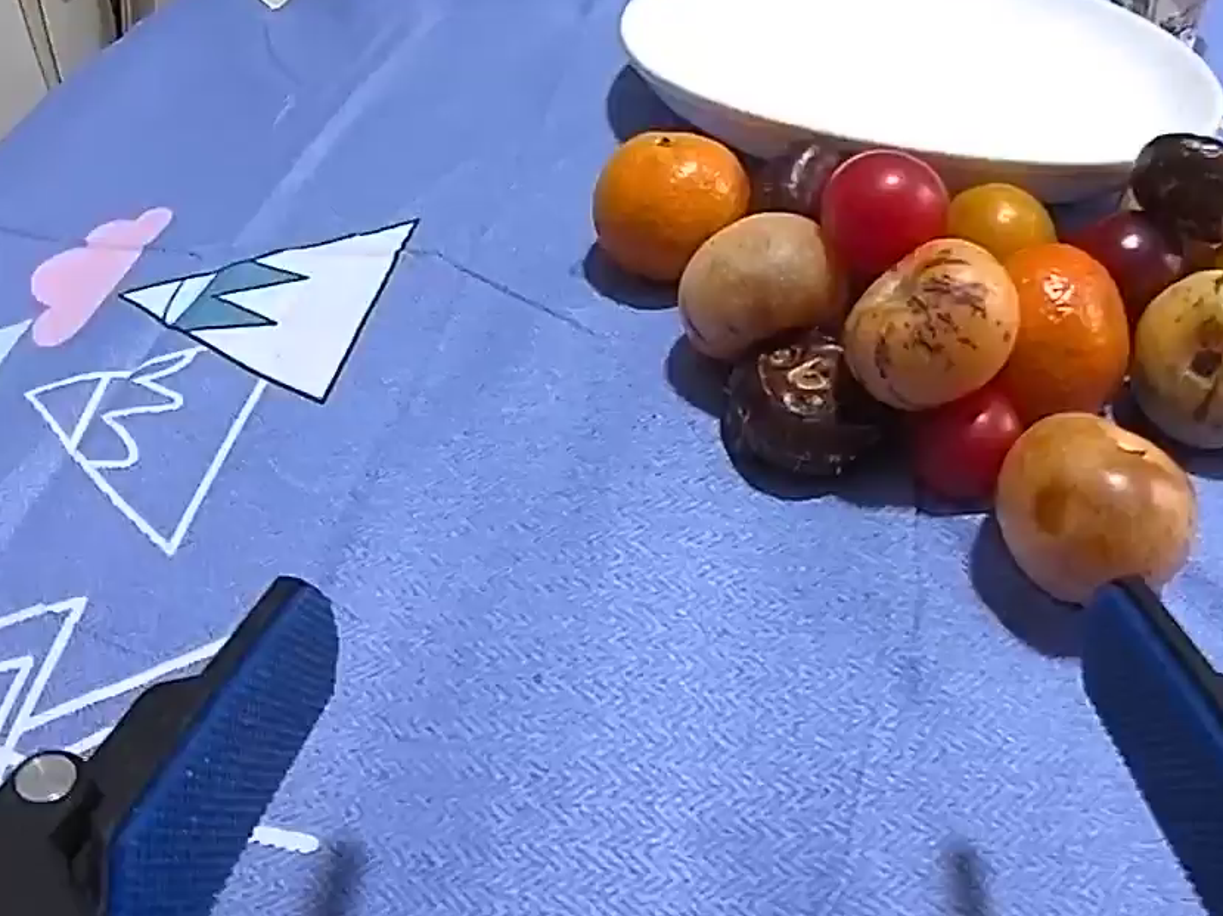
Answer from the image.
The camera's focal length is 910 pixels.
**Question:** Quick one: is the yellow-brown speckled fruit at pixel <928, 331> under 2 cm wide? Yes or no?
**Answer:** no

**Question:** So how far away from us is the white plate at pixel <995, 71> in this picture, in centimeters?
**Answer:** 40.0 cm

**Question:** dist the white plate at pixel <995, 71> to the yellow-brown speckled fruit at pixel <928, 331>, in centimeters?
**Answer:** 26.3 cm

